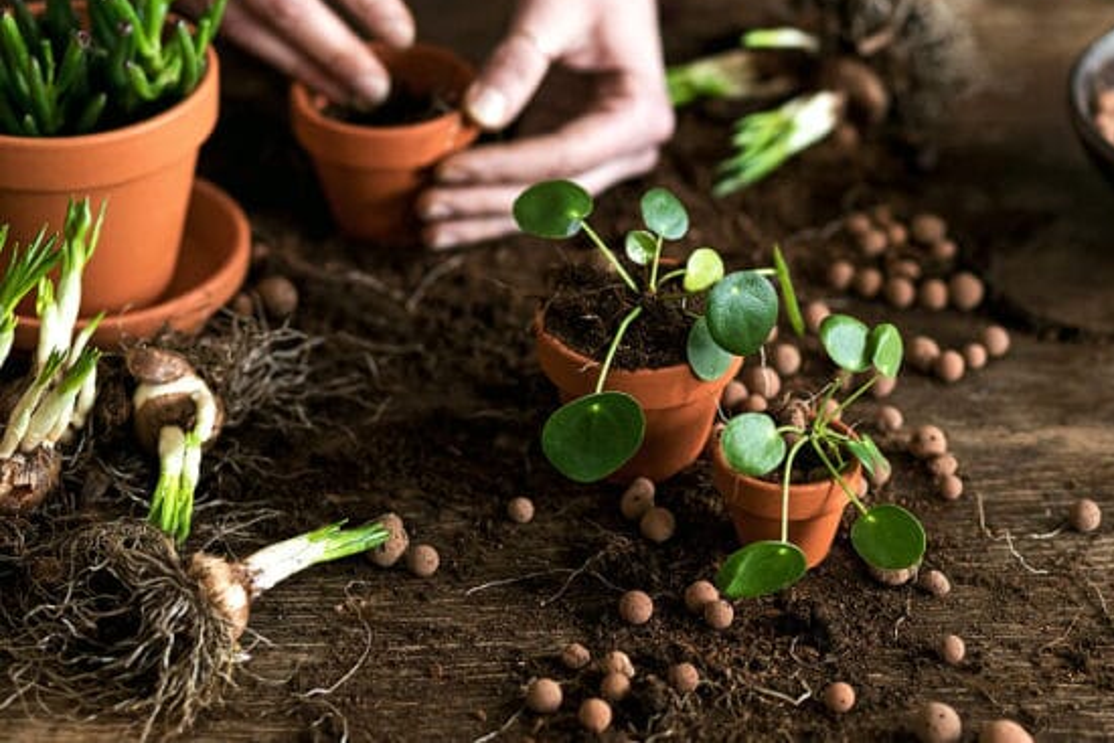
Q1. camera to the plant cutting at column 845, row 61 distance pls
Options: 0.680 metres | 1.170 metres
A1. 1.170 metres

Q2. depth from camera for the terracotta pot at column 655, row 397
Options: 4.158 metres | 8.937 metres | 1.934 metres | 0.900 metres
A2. 0.900 metres

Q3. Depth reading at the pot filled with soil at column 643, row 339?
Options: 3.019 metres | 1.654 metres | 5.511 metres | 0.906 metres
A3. 0.906 metres

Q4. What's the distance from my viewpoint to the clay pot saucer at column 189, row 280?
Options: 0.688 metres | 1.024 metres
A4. 1.024 metres

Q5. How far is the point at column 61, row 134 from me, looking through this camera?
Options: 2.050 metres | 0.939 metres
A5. 0.939 metres

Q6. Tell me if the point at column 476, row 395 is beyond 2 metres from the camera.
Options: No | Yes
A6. No

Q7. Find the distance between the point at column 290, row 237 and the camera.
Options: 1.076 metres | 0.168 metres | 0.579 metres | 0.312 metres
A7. 1.076 metres

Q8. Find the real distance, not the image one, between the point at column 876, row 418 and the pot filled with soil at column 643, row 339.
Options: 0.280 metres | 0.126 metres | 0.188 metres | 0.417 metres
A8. 0.126 metres

